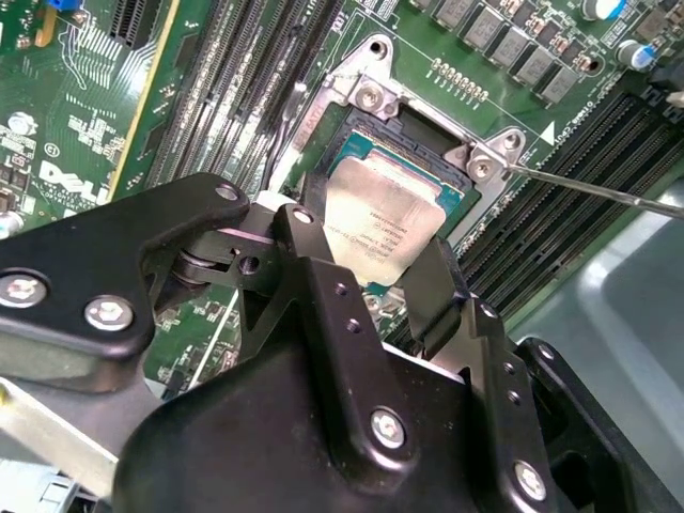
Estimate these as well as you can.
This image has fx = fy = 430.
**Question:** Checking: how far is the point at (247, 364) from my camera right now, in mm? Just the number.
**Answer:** 70

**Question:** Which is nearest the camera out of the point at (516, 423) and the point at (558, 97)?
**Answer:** point at (516, 423)

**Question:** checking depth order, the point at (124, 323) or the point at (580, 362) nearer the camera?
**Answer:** point at (124, 323)

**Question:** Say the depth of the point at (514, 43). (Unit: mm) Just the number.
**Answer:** 124

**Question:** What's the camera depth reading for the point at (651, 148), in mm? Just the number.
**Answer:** 145

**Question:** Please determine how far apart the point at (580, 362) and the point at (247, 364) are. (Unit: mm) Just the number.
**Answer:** 141

